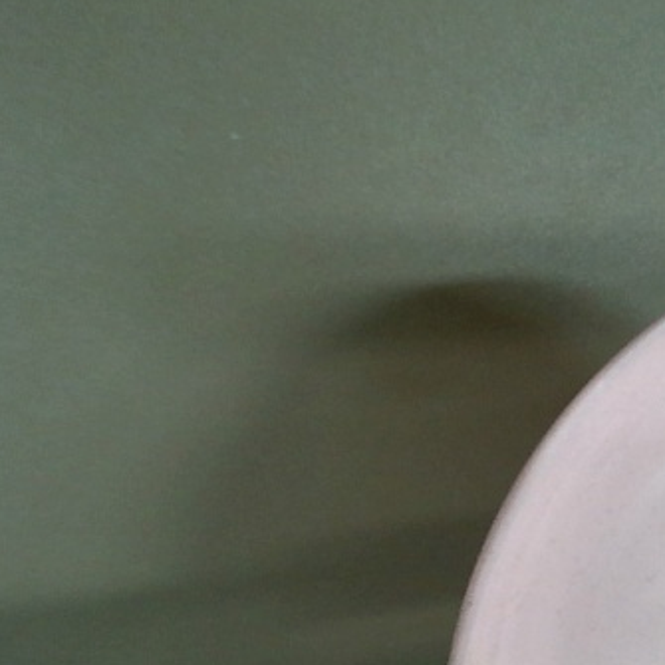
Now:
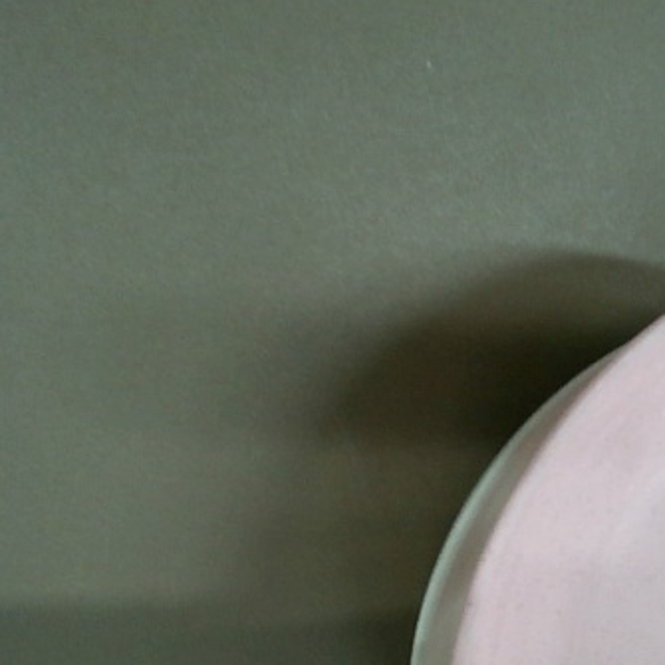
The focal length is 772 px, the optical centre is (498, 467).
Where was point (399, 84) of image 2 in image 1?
[654, 222]
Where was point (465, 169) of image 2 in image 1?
out of view
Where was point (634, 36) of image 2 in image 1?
out of view
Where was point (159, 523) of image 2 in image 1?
hidden
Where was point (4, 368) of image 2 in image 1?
[433, 467]
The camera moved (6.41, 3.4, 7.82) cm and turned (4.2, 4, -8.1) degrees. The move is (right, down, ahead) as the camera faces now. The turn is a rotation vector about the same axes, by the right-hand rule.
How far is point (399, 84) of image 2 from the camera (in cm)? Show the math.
In image 1: (654, 222)
Lens distortion: small
Without the rotation = (654, 222) rotated by (-4.2, -4, 8.1) degrees = (624, 305)
Shift in x = 624 − 399 = 225 px
Pixels from centre = 624 − 498 = 126 px
Depth = (focal length × move right − pixels from centre × move ahead) ÷ shift = (772 × 6.41 − 126 × 7.82) ÷ 225 = (4948.52 − 985.32) ÷ 225 = 3963.2 ÷ 225 = 17.6 cm
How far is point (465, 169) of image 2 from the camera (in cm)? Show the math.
In image 1: out of view, so can't triangulate
Estimated depth ≈ 18.5 cm
